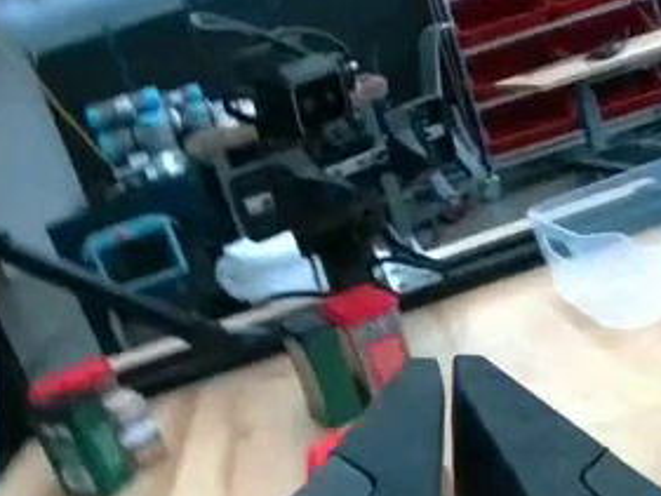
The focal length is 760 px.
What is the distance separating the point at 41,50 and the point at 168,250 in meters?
1.59

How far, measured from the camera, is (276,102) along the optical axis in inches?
24.34

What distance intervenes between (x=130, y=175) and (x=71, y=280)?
99.37 inches

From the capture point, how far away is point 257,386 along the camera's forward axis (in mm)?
702

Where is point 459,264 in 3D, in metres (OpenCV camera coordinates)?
(0.135, 0.017, 0.791)

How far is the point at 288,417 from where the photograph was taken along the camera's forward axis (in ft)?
2.02

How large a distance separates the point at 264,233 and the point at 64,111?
3567mm

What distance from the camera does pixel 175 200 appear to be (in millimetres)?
2970

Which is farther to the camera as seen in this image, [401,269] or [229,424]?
[401,269]

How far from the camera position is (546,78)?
3588mm

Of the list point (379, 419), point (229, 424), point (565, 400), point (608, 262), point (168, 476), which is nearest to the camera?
point (379, 419)

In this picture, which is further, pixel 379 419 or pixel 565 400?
pixel 565 400

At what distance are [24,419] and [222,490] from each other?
0.31m

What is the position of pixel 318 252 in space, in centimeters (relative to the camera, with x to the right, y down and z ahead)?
(-1.0, 0.5, 74.2)

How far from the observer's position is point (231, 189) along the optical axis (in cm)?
56.7

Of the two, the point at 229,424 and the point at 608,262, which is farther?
the point at 229,424

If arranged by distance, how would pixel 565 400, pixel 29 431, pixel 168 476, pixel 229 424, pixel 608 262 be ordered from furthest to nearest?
pixel 29 431, pixel 229 424, pixel 168 476, pixel 608 262, pixel 565 400

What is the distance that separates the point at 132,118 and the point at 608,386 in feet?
9.58

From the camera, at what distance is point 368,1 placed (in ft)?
13.43

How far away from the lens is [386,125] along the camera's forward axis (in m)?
0.58

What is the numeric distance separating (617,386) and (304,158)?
10.59 inches

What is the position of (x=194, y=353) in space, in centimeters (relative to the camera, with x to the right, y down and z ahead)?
(-13.9, 10.9, 79.5)

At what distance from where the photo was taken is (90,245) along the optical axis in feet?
9.78
